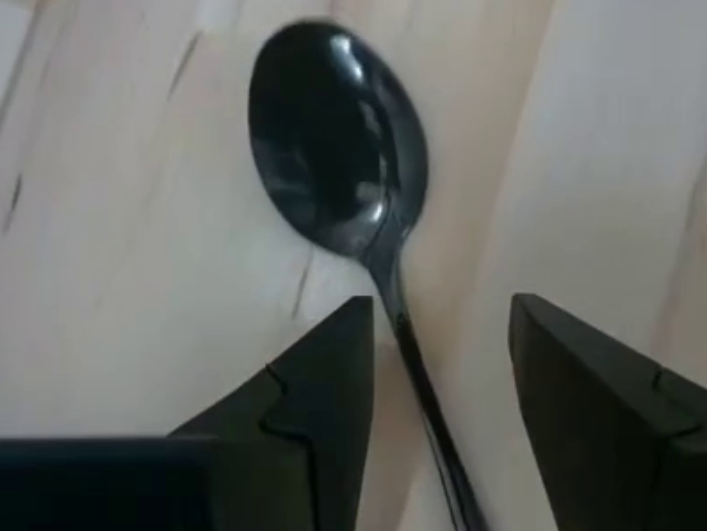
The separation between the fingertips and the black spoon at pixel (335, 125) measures 5.2 centimeters.
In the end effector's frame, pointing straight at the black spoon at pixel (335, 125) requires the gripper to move up.
